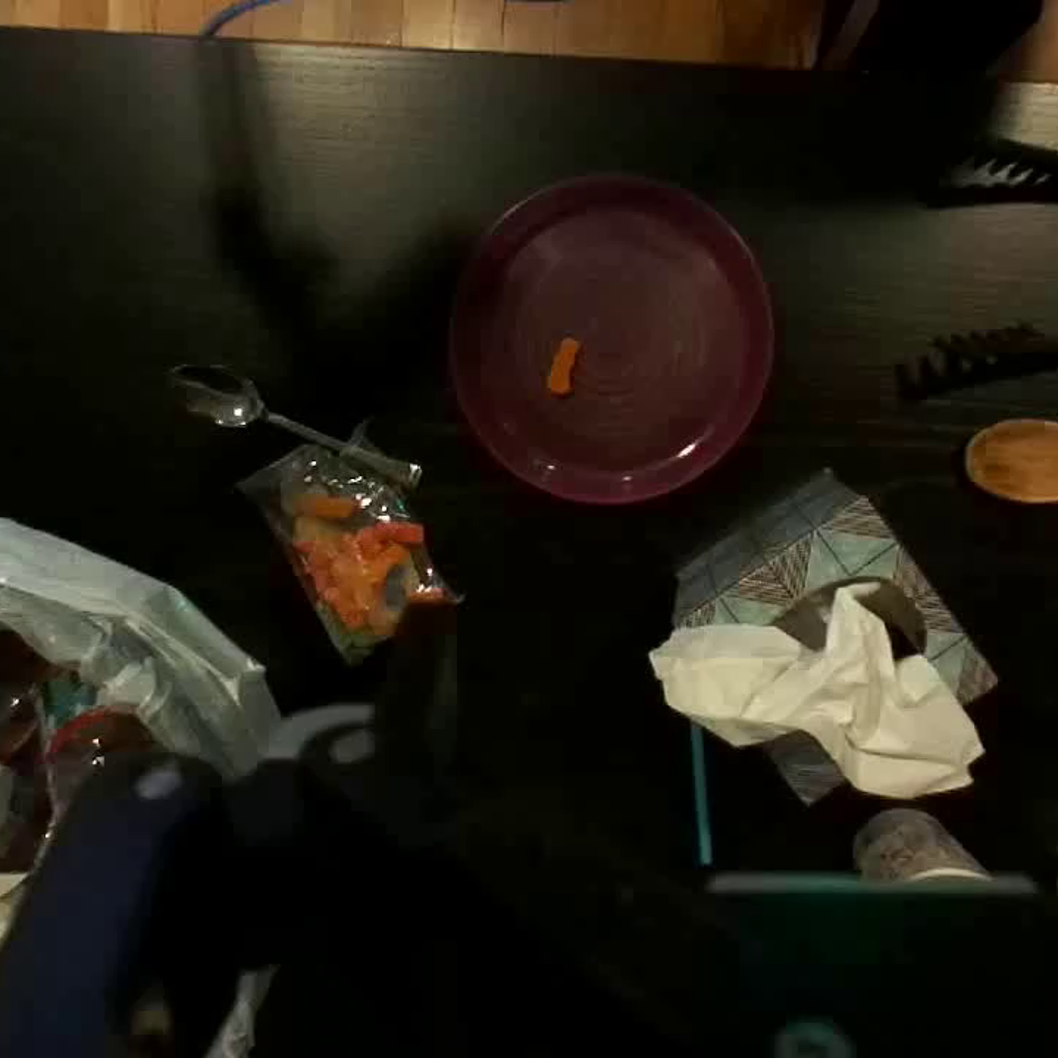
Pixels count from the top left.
- Tell me how wide the round purple plate at (616,266) is. Use centimetres.
- Around 18.4 cm
- How far does the camera sit from the round purple plate at (616,266), in centimetres?
- Around 62.7 cm
